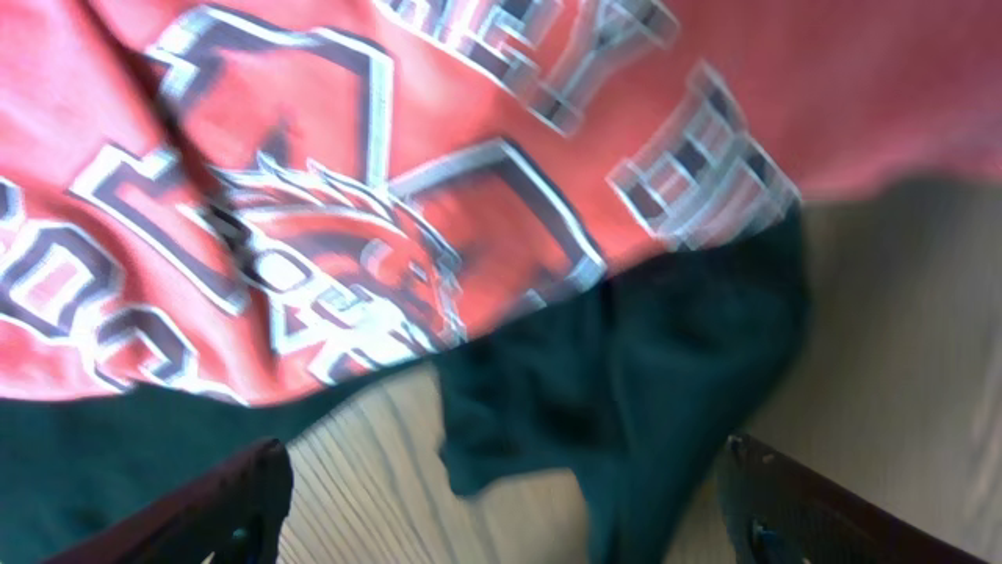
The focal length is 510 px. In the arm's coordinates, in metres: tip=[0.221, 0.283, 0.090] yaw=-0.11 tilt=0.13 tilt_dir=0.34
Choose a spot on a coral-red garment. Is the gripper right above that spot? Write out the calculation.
Coral-red garment: at (321, 179)
Where the gripper would land: (476, 303)
Offset right in the picture: about -0.046 m
Offset up in the picture: about 0.036 m
Picture right, in the arm's axes = (cos(yaw), sin(yaw)) = (cos(-0.11), sin(-0.11)) = (0.994, -0.110)
Picture up, in the arm's axes = (-sin(yaw), cos(yaw)) = (0.110, 0.994)
Move = offset right * picture right + offset up * picture up = -0.046 * (0.994, -0.110) + 0.036 * (0.110, 0.994) = (-0.042, 0.041) m
New position = tip + move = (0.221, 0.283) + (-0.042, 0.041) = (0.179, 0.324) m
Distance to move = sqrt((-0.042)^2 + 0.041^2) = 0.059 m
Lined up (within 0.02 m)? 0.059 >= 0.02, so no
